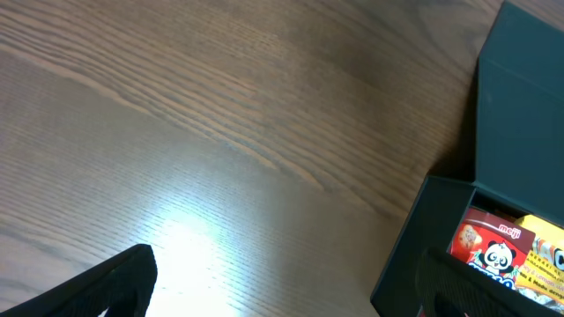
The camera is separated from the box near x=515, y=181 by 30.1 cm.
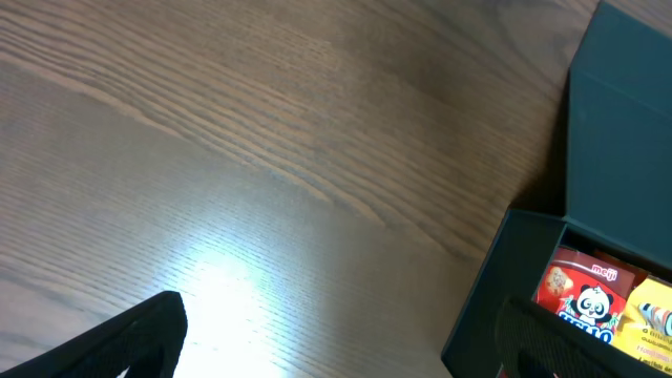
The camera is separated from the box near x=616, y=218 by 30.1 cm.
